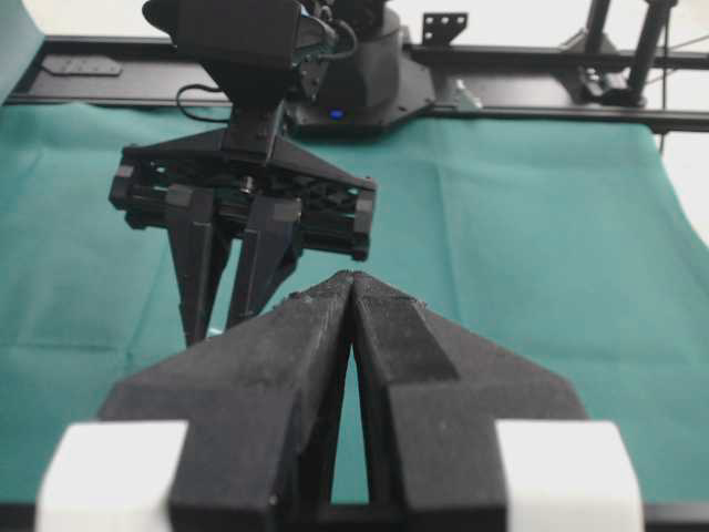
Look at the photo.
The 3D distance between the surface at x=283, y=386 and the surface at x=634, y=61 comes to 34.0 inches.
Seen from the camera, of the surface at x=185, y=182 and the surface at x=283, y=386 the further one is the surface at x=185, y=182.
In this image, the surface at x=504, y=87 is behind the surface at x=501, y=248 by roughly 9.3 inches.
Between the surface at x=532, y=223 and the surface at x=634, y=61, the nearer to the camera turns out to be the surface at x=532, y=223.
